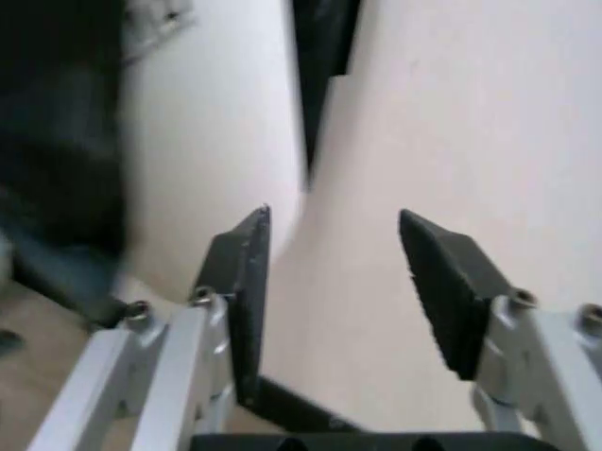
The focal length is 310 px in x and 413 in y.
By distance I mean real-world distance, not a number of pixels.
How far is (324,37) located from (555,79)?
26.0 centimetres

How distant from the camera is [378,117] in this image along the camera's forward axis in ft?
1.301

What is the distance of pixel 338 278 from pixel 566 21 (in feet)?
1.107

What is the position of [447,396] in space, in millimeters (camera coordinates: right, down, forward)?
(196, 171, 410)

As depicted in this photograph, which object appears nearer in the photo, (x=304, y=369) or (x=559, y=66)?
(x=559, y=66)

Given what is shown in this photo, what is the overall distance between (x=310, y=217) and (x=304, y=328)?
123 mm

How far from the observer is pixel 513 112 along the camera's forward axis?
0.358 meters

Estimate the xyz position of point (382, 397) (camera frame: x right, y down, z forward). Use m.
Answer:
(0.114, 0.182, 0.433)

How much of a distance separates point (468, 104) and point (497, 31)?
65 millimetres

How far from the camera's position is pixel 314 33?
1.166 feet

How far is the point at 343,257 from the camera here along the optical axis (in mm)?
426

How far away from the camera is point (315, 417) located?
464 millimetres

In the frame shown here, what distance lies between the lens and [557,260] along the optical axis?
0.361 m

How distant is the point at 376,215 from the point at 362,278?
0.068 meters

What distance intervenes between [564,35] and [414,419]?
1.278 ft

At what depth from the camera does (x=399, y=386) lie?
1.393 feet

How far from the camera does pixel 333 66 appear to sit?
0.373 metres

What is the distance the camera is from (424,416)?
16.55 inches

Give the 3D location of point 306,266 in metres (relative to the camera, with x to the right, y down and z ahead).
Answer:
(0.008, 0.044, 0.442)
